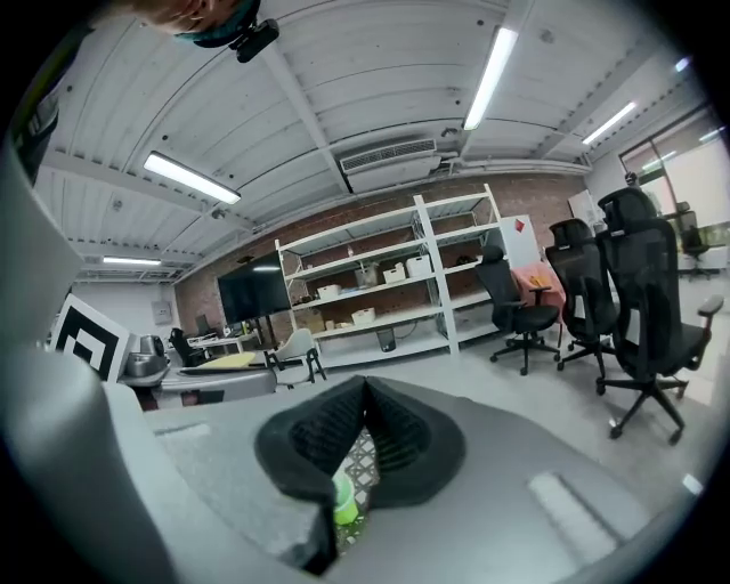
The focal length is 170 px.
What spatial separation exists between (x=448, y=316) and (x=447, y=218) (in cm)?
162.4

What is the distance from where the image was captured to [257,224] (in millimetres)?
3110

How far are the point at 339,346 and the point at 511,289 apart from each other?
100.06 inches

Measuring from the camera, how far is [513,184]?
2328 millimetres

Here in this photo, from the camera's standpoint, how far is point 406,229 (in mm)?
2618

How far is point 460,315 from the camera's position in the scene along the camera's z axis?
2527mm

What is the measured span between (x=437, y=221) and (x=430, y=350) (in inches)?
77.90

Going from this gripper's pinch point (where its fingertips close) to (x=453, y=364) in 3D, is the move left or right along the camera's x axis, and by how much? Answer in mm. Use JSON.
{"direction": "right", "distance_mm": 967}

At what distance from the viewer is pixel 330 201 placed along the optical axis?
2.655m

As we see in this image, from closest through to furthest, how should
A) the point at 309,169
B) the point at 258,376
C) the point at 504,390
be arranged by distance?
the point at 258,376 < the point at 504,390 < the point at 309,169

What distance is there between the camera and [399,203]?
8.657 feet

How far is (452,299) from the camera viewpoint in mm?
2281

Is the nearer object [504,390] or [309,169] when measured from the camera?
[504,390]

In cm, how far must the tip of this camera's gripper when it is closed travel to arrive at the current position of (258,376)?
10.0

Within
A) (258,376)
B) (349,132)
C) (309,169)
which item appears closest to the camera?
(258,376)

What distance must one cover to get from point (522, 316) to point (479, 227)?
4.038 feet

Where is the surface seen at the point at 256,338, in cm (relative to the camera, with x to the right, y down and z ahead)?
(-214.4, 93.4, 294.0)

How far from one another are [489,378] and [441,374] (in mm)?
476

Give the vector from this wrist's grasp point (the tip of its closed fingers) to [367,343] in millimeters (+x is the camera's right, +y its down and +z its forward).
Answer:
(25, 808, 2571)

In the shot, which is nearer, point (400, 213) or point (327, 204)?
point (400, 213)

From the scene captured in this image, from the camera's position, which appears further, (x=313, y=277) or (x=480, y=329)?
(x=313, y=277)

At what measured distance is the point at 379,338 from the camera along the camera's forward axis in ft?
7.176

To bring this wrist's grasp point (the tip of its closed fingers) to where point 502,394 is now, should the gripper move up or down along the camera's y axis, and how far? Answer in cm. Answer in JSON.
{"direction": "down", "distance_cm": 74.8}

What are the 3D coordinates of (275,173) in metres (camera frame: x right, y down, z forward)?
(-1.294, -1.649, 2.001)

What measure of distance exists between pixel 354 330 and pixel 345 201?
6.777 ft

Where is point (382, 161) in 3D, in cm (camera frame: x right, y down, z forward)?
(21.1, -170.4, 196.2)

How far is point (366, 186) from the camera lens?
2.449 meters
